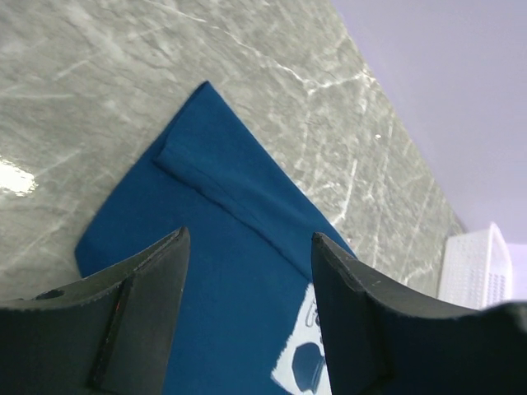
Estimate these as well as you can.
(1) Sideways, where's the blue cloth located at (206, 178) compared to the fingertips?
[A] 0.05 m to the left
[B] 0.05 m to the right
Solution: A
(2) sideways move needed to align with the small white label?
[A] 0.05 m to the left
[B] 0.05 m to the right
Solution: B
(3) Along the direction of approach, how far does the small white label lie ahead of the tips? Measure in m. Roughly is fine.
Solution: 0.01 m
